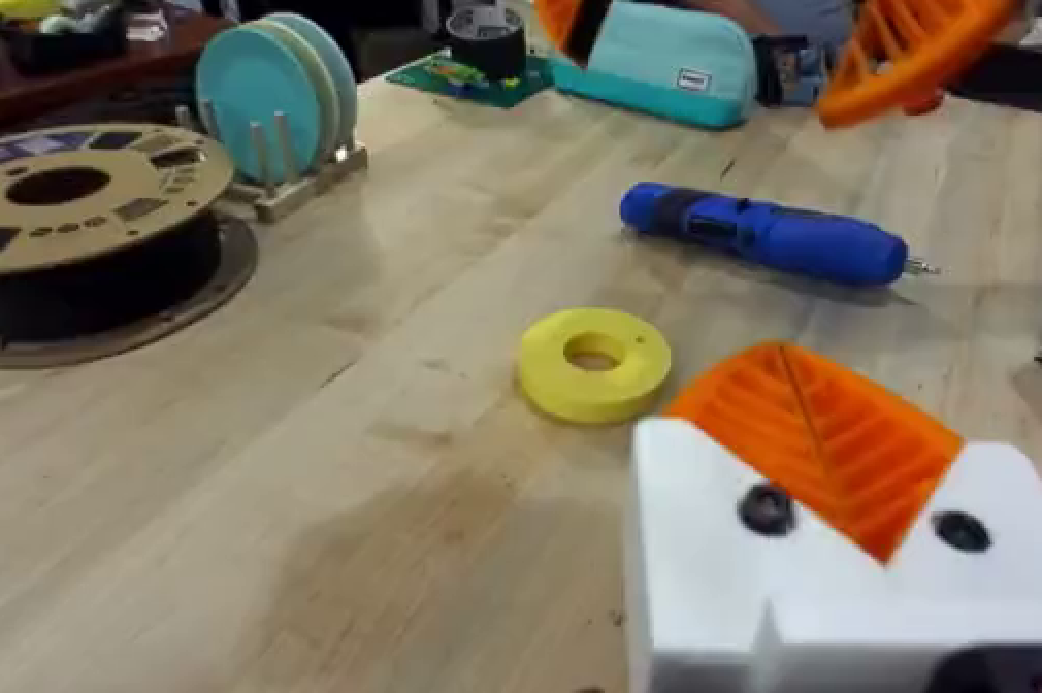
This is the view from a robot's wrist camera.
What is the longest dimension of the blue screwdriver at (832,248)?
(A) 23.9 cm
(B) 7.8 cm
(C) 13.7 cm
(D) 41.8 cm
A
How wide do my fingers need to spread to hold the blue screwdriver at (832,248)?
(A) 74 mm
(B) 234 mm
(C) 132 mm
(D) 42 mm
D
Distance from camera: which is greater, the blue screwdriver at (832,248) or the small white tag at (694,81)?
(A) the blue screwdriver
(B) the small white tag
B
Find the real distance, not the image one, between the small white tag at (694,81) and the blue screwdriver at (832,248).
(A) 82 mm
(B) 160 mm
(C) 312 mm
C
